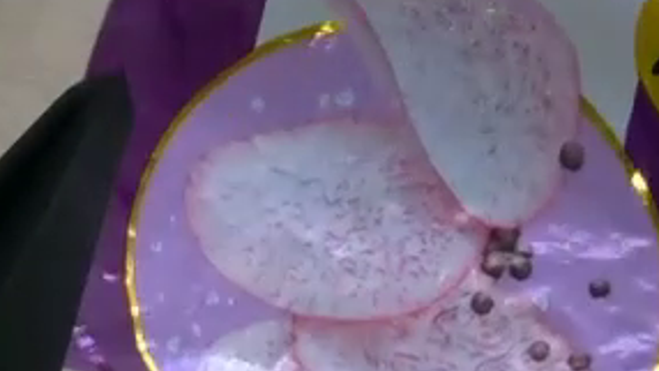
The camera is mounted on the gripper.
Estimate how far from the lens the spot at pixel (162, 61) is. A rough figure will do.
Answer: 0.14 m
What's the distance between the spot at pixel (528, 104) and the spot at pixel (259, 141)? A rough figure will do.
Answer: 0.05 m
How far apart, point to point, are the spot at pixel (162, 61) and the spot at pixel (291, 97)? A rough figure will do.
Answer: 0.03 m
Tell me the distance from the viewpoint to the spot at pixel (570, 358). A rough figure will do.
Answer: 0.14 m
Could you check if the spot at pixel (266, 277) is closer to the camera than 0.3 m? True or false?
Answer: True
